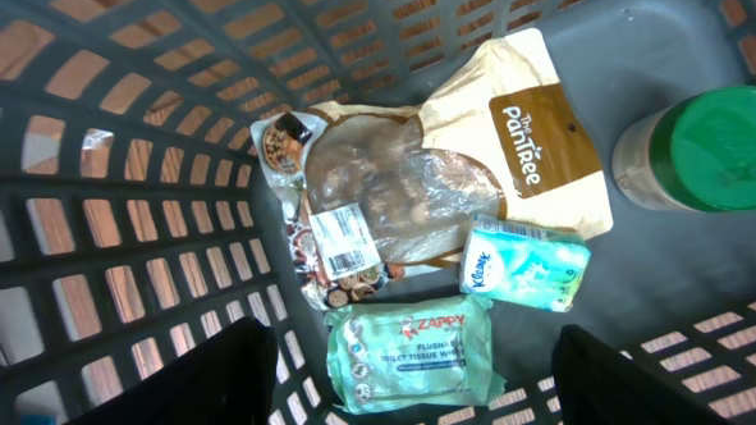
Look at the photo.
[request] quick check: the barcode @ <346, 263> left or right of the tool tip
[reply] left
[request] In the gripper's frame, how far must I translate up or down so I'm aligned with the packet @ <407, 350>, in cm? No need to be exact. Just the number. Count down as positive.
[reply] +15
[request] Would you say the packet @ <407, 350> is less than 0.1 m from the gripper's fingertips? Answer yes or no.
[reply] no
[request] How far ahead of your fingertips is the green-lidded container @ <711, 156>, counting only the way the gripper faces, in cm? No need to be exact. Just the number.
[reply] 13
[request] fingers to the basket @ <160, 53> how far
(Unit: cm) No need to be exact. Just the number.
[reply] 17
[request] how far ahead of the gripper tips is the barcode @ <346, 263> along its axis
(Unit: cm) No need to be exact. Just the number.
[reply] 17
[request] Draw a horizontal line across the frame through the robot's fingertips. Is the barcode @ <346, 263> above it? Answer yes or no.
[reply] yes
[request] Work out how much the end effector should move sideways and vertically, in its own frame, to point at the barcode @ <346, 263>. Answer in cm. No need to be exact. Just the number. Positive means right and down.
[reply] [-5, +10]
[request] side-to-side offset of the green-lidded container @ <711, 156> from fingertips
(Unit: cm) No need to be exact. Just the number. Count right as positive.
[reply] +16
